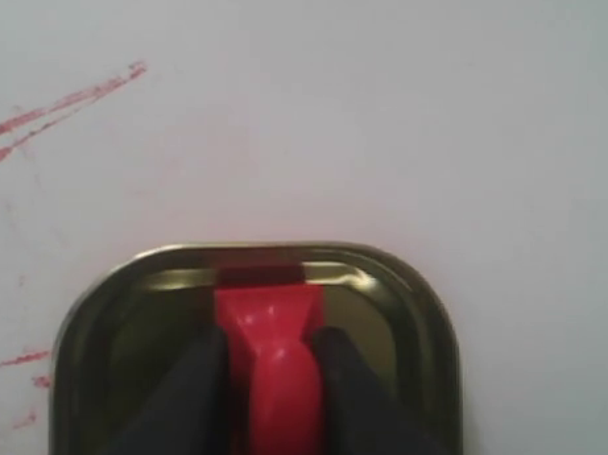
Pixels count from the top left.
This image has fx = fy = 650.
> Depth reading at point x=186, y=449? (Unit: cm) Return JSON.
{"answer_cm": 7.8}
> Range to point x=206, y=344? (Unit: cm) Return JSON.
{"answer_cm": 11.0}
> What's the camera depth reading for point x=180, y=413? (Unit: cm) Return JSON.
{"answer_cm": 8.7}
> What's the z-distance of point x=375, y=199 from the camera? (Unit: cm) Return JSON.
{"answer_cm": 15.2}
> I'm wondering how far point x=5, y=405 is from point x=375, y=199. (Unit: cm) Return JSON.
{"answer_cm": 9.2}
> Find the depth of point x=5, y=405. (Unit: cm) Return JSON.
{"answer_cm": 13.4}
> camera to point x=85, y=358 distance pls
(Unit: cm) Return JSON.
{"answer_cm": 13.3}
